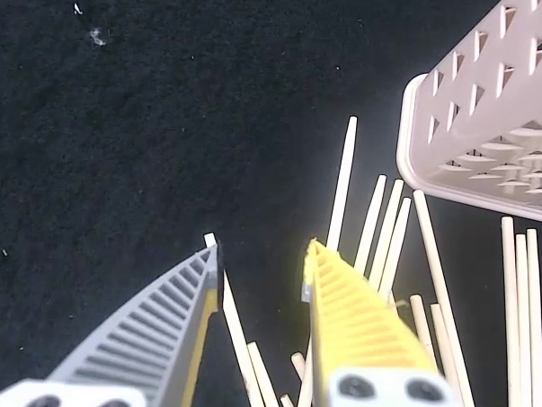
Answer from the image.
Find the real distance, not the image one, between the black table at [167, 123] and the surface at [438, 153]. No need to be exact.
About 14 centimetres.
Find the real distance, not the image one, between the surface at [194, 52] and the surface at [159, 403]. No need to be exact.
About 20 centimetres.
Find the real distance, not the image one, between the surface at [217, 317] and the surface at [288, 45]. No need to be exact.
About 16 centimetres.
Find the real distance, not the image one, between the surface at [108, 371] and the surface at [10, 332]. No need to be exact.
About 13 centimetres.
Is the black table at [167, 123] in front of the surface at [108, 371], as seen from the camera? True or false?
false
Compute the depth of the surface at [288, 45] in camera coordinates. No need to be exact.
I'd say 24 centimetres.
